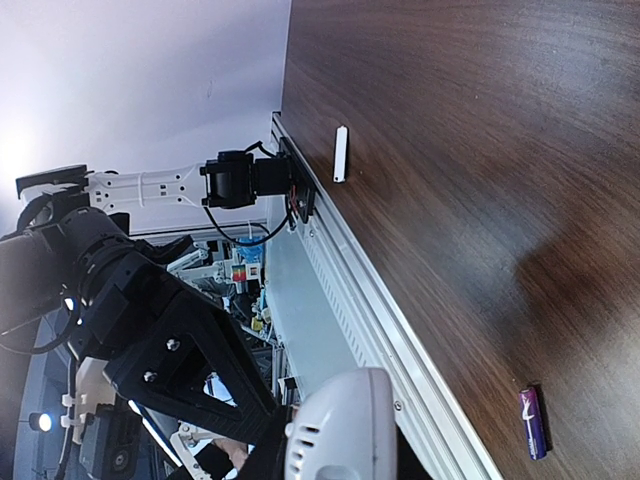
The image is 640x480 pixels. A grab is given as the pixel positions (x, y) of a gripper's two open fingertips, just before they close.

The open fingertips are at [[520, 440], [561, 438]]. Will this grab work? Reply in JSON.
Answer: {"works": true}

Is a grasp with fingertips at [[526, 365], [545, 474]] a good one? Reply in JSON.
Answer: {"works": false, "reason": "blocked"}

